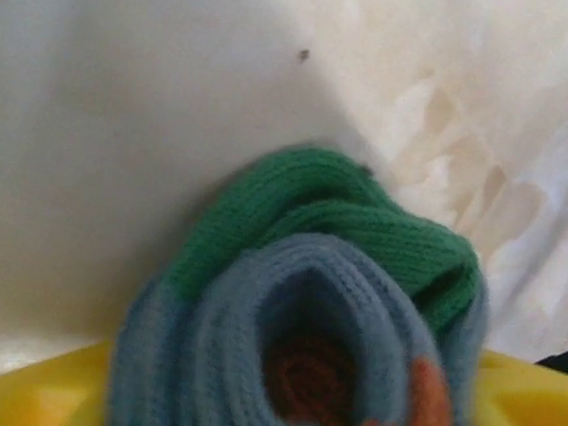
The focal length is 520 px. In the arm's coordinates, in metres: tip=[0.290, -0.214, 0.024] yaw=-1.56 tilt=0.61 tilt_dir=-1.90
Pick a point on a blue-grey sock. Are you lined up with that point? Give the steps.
Blue-grey sock: at (294, 297)
Spot straight below the gripper: (257, 314)
Gap right in the image ≈ -0.004 m
Gap up in the image ≈ 0.026 m
Image right, in the arm's axes = (cos(yaw), sin(yaw)) = (cos(-1.56), sin(-1.56)) = (0.011, -1.000)
Image up, in the arm's axes = (-sin(yaw), cos(yaw)) = (1.000, 0.011)
Move = gap right × image right + gap up × image up = -0.004 × (0.011, -1.000) + 0.026 × (1.000, 0.011) = (0.026, 0.004) m
Target = tip + move = (0.290, -0.214) + (0.026, 0.004) = (0.316, -0.210) m
Length of the move = √(0.026² + 0.004²) = 0.026 m
Lined up (within 0.02 m)? 0.026 ≥ 0.02, so no
